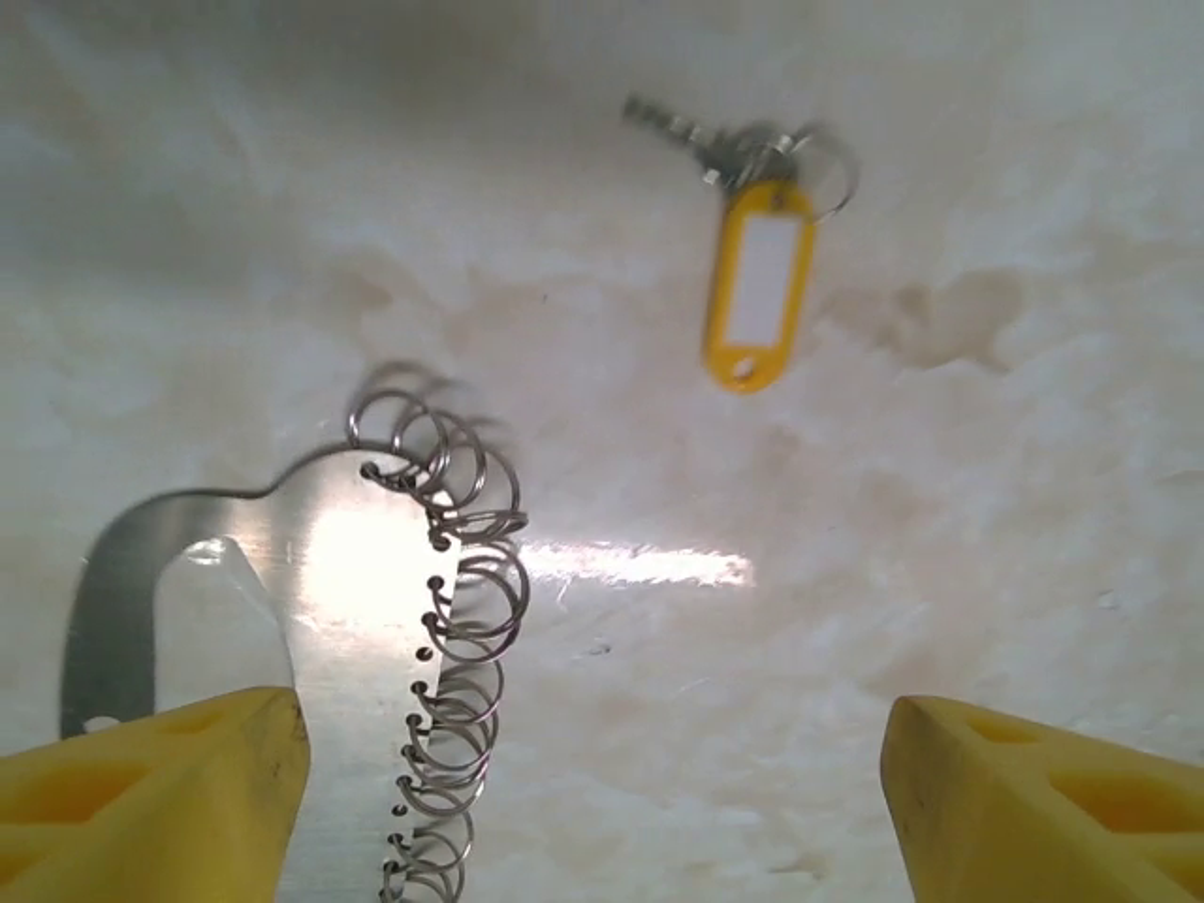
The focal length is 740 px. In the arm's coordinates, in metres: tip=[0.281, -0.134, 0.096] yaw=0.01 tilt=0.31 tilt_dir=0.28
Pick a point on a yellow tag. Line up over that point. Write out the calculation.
Yellow tag: at (766, 239)
Where the gripper would land: (482, 471)
Error right in the picture ≈ 0.066 m
Error up in the picture ≈ 0.050 m
Picture right, in the arm's axes = (cos(yaw), sin(yaw)) = (cos(0.01), sin(0.01)) = (1.000, 0.010)
Picture up, in the arm's axes = (-sin(yaw), cos(yaw)) = (-0.010, 1.000)
Move = error right × picture right + error up × picture up = 0.066 × (1.000, 0.010) + 0.050 × (-0.010, 1.000) = (0.066, 0.051) m
Target = tip + move = (0.281, -0.134) + (0.066, 0.051) = (0.347, -0.083) m
Length of the move = √(0.066² + 0.051²) = 0.083 m
Already lined up (within 0.02 m)? 0.083 ≥ 0.02, so no
